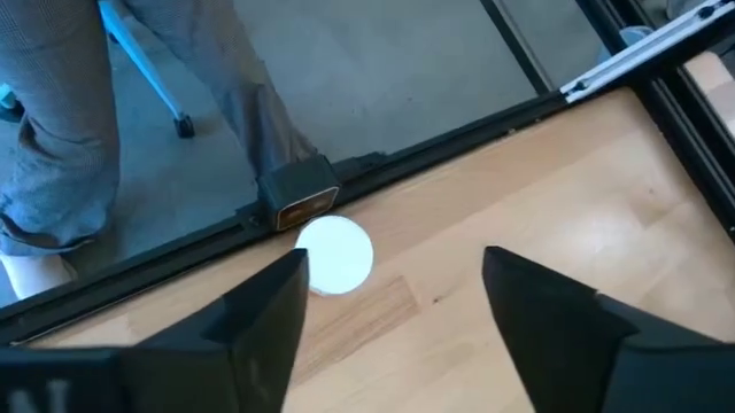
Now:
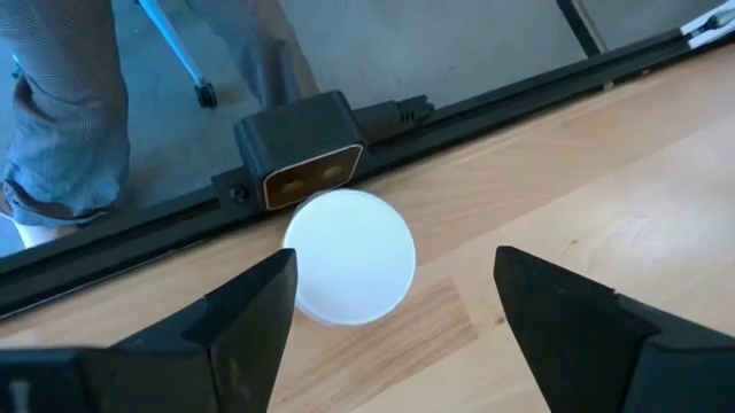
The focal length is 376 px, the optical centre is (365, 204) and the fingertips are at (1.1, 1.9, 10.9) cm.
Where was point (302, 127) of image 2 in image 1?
[302, 179]
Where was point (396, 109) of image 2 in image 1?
[357, 162]
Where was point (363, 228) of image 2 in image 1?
[341, 240]
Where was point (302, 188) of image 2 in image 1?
[300, 215]
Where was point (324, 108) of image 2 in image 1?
[314, 165]
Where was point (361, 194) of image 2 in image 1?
[338, 218]
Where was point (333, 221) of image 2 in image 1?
[320, 237]
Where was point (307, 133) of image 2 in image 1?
[305, 182]
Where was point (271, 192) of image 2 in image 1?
[281, 219]
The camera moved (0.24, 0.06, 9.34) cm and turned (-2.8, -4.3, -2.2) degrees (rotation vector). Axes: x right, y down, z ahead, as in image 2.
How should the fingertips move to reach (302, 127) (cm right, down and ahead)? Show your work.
Same point in image 1: (302, 179)
Lens distortion: small
Corrected for the turn = (302, 179) rotated by (2.8, 4.3, 2.2) degrees = (332, 159)
Parallax in y = 159 - 127 = 32 px
Pixels from centre = 159 - 204 = -45 px
Depth = (focal length · move down - pixels from centre · move ahead) / parallax = (376 · 0.06 - (-45) · 9.34) / 32 = (22.56 - (-420.3)) / 32 = 442.86 / 32 = 13.8 cm
Right of the camera = (x - centre x) · depth / focal length = (302 - 365) · 13.8 / 376 = -2.3 cm
Down from the camera = (y - centre y) · depth / focal length = (127 - 204) · 13.8 / 376 = -2.8 cm
From the fingertips = (right, down, depth) - fingertips = (-2.3, -2.8, 13.8) - (1.1, 1.9, 10.9) = (-3.4, -4.7, 2.9) cm
Between the fingers? no
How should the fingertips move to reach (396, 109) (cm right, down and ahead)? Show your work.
Same point in image 1: (357, 162)
Lens distortion: small
Corrected for the turn = (357, 162) rotated by (2.8, 4.3, 2.2) degrees = (387, 143)
Parallax in y = 143 - 109 = 34 px
Pixels from centre = 143 - 204 = -61 px
Depth = (focal length · move down - pixels from centre · move ahead) / parallax = (376 · 0.06 - (-61) · 9.34) / 34 = (22.56 - (-569.74)) / 34 = 592.3 / 34 = 17.4 cm
Right of the camera = (x - centre x) · depth / focal length = (396 - 365) · 17.4 / 376 = 1.4 cm
Down from the camera = (y - centre y) · depth / focal length = (109 - 204) · 17.4 / 376 = -4.4 cm
From the fingertips = (right, down, depth) - fingertips = (1.4, -4.4, 17.4) - (1.1, 1.9, 10.9) = (0.3, -6.3, 6.5) cm
Between the fingers? no
